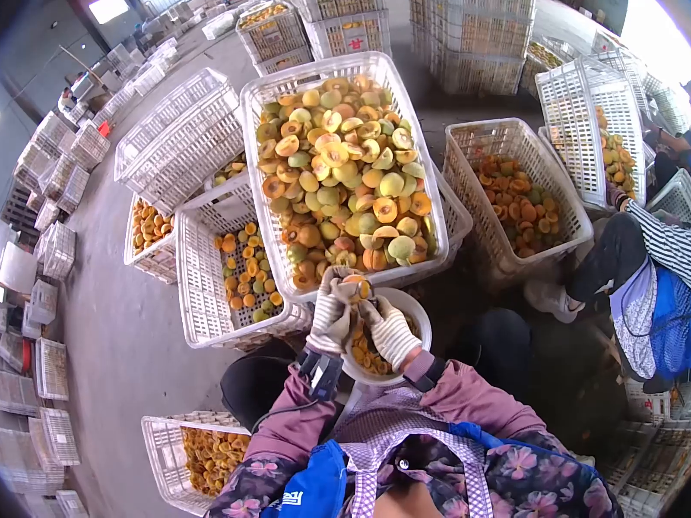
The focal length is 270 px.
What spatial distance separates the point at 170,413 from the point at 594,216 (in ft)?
6.116

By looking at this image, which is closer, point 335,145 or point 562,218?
point 335,145

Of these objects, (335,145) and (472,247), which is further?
(472,247)

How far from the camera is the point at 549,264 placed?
694mm

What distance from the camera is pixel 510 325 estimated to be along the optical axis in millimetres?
437

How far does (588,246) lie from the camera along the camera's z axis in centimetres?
62.1

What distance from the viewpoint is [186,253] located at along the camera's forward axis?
2.644 feet

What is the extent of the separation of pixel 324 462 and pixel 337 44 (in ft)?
4.348

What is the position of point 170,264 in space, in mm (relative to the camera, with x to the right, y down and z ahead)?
(-781, 18, 1001)

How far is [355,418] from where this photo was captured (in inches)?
17.64

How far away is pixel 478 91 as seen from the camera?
117.1 centimetres

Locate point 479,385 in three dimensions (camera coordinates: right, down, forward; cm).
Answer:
(20.3, 18.9, 32.9)

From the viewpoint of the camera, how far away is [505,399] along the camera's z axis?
0.984ft

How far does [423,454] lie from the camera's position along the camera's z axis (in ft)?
0.777

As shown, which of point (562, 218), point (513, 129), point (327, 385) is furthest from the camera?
point (513, 129)

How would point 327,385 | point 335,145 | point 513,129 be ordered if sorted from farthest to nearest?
point 513,129 → point 335,145 → point 327,385

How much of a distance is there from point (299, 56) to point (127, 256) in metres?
1.465

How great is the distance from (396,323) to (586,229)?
0.684 meters

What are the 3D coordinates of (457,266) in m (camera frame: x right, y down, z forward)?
(0.410, 0.026, 0.914)

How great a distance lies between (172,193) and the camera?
824 millimetres

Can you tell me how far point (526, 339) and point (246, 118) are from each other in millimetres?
759

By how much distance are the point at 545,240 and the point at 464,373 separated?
67.1 centimetres

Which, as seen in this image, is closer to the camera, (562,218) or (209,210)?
(562,218)
